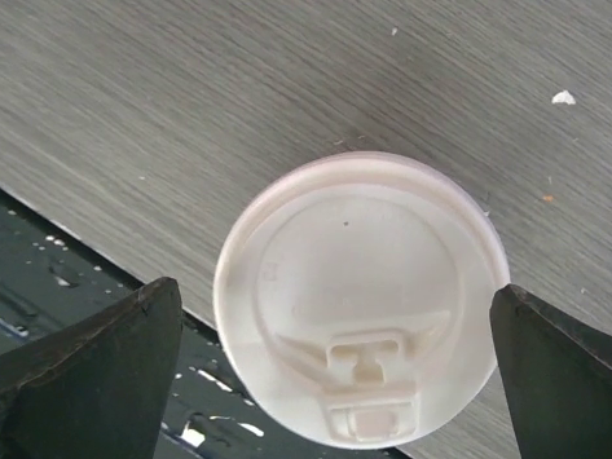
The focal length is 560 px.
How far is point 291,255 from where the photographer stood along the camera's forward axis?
0.156 metres

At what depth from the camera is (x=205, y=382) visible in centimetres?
30.2

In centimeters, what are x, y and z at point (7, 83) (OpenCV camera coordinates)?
(-14.7, -7.2, 28.5)

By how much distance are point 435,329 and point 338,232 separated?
39 millimetres

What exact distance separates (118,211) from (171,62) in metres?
0.079

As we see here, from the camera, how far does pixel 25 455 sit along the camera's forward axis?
0.080m

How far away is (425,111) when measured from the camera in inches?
10.12

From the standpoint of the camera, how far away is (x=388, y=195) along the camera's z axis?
0.150 meters

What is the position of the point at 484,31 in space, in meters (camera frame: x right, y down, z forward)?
(0.081, -0.089, 0.246)

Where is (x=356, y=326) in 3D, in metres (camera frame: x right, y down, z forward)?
(0.015, 0.027, 0.158)

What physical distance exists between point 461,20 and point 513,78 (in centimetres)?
3.5

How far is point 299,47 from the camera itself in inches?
10.23

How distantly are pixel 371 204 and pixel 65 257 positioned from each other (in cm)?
20.7

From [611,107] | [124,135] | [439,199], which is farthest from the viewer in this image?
[124,135]

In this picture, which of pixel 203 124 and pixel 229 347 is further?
pixel 203 124

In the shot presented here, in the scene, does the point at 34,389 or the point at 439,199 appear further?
the point at 439,199

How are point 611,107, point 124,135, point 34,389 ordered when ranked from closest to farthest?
point 34,389, point 611,107, point 124,135

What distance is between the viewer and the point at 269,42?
0.262 meters

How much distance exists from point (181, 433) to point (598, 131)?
0.263 m

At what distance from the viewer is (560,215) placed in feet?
0.842

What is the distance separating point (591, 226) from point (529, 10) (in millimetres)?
104

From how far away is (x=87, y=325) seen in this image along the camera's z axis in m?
0.114
